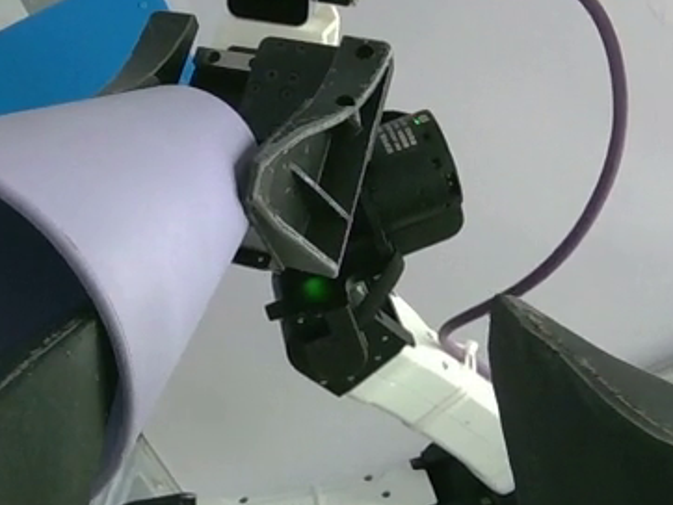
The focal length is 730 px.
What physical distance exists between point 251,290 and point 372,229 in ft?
1.563

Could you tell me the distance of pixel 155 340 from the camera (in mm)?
145

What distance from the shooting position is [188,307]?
0.167 m

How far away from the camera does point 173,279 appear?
0.519ft

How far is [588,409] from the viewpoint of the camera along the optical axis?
95 millimetres

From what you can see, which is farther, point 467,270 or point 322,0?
point 467,270

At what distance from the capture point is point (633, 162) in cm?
80.3

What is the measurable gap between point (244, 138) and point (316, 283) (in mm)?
168

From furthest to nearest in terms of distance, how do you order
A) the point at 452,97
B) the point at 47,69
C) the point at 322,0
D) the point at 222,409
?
1. the point at 222,409
2. the point at 452,97
3. the point at 47,69
4. the point at 322,0

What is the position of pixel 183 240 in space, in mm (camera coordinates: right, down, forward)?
(-36, -3, 168)

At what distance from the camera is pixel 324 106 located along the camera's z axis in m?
0.271

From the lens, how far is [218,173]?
0.679 ft

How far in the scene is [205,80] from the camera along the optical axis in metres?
0.328

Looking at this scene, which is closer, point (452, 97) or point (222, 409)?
point (452, 97)

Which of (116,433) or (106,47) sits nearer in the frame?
(116,433)

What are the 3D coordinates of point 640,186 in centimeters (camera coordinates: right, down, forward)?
(33.3, -7.3, 81.3)

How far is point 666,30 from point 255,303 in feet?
1.748

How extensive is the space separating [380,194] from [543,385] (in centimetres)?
27.0

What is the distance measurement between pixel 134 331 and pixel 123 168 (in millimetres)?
43

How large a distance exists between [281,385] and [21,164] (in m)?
0.778

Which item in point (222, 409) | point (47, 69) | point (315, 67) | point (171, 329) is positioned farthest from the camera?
point (222, 409)

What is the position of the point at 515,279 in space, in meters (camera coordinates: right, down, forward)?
(0.203, 0.030, 0.841)

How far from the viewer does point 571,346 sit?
114 millimetres
